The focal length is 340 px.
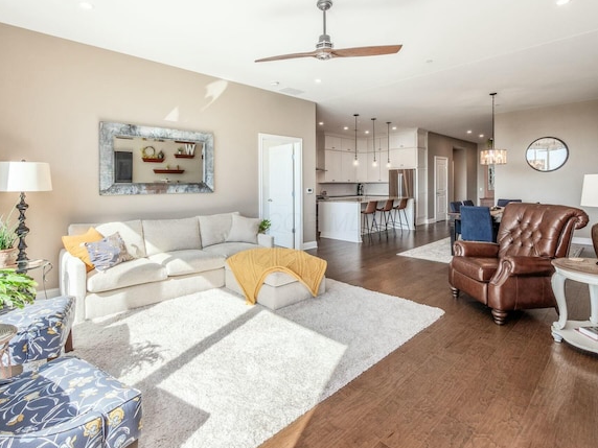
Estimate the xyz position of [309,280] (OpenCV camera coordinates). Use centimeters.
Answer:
(13, 62, 369)

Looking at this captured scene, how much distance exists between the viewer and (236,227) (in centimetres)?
497

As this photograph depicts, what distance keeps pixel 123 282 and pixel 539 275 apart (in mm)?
3929

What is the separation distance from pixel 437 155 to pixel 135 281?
31.7 feet

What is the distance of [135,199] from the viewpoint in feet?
15.1

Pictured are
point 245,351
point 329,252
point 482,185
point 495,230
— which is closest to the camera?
point 245,351

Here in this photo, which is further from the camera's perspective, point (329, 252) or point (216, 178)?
point (329, 252)

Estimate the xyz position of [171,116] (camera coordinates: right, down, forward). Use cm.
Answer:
(-179, -152, 483)

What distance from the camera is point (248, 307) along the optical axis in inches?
139

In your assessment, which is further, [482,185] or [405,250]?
[482,185]

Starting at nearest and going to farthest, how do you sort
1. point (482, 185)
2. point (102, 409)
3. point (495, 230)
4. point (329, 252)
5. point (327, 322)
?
point (102, 409) < point (327, 322) < point (495, 230) < point (329, 252) < point (482, 185)

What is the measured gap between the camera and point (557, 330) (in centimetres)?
261

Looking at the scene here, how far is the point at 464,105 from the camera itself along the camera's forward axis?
22.7ft

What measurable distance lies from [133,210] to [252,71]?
8.49ft

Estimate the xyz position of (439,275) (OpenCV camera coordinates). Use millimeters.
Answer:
(1972, 715, 4626)

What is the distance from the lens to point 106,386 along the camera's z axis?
4.42 feet

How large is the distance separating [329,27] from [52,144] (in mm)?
3368

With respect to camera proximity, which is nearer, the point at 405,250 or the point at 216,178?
the point at 216,178

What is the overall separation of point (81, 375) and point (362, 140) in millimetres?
10412

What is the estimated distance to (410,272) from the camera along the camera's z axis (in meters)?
4.81

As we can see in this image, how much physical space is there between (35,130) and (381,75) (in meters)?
4.55

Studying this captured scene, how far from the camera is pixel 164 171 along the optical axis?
4.84 m

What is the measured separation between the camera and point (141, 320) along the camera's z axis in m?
3.26
